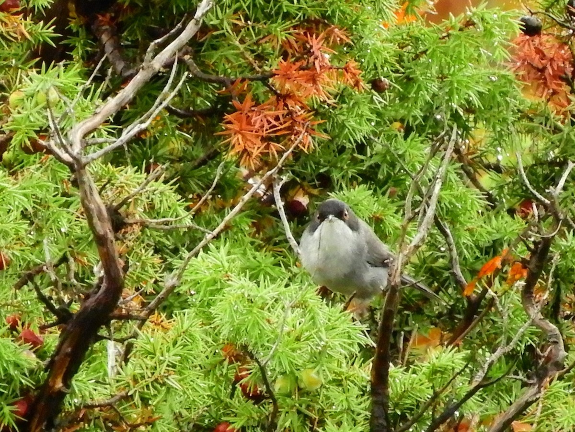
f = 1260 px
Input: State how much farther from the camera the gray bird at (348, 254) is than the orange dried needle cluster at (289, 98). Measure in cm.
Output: Along the depth axis, the gray bird at (348, 254) lies beyond the orange dried needle cluster at (289, 98) by 14.7 cm.
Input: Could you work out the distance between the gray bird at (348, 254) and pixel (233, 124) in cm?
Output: As the crow flies, the gray bird at (348, 254) to pixel (233, 124) is 18.8 cm.
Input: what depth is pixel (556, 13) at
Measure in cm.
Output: Pixel (556, 13) lies at roughly 80.1 cm from the camera.
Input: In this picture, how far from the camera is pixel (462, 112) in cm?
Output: Pixel (462, 112) appears at a camera distance of 79.1 cm.
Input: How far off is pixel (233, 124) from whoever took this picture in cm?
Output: The scene depth at pixel (233, 124) is 70.1 cm.
